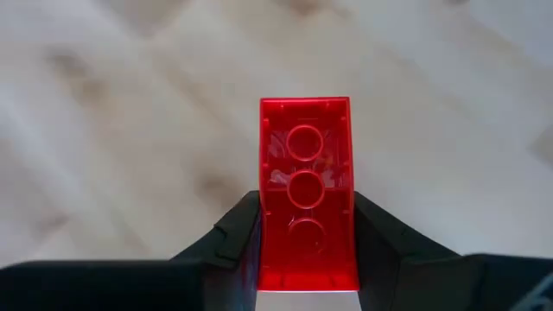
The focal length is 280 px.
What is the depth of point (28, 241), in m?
0.131
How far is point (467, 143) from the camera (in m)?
0.128
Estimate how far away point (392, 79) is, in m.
0.135
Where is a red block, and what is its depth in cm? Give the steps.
Position in the image: (306, 156)
Opposite edges: (308, 98), (308, 290)
Size in pixels = 290 - 98 = 192 px
True size ≈ 6.2 cm
Depth = focal length * true size / size in pixels = 280 * 6.2 / 192 = 9.0 cm
